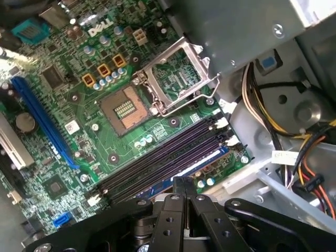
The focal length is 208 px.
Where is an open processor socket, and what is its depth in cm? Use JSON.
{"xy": [123, 107], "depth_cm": 21.5}
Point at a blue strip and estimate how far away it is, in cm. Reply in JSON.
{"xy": [191, 168], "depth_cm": 19.4}
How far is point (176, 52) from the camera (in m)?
0.208
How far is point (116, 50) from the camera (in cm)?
21.0
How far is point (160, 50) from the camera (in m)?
0.210
